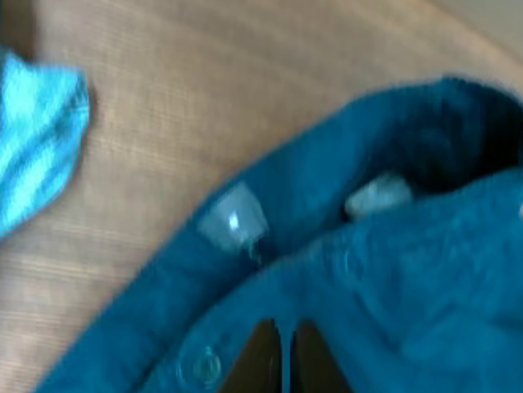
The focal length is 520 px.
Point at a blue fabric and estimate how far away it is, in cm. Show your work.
Pixel: (34, 122)
Edge pixels: (9, 234), (46, 65)
Apparent size = √((46 − 9)² + (234 − 65)²) = 173 px
Physical size ≈ 7.7 cm
Depth = focal length × physical size ÷ apparent size = 520 × 7.7 ÷ 173 = 23.1 cm
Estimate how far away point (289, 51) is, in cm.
32.7
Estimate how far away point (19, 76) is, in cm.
21.5
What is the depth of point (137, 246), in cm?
27.8
